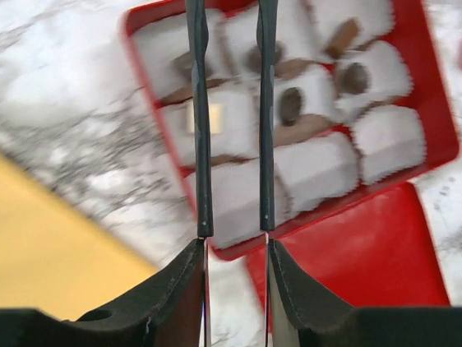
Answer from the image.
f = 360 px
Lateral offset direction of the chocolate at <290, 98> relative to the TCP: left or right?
Right
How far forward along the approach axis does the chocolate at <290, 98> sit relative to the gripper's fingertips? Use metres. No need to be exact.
Roughly 0.20 m
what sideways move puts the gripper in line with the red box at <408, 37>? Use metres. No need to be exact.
Right 0.16 m
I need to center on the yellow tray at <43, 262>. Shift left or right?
Left
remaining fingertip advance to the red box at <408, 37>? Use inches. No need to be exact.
Roughly 10 in
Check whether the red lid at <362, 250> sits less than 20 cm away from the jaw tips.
Nope
